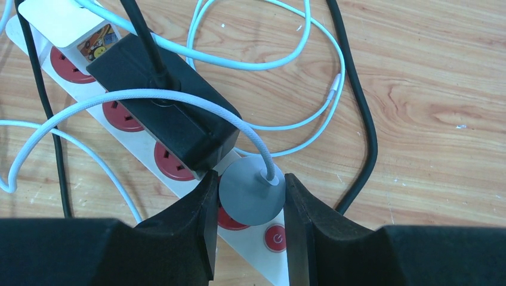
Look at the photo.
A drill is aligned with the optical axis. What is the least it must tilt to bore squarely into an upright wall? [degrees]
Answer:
82
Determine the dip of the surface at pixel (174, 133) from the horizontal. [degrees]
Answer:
5
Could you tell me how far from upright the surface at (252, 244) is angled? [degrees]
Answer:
87
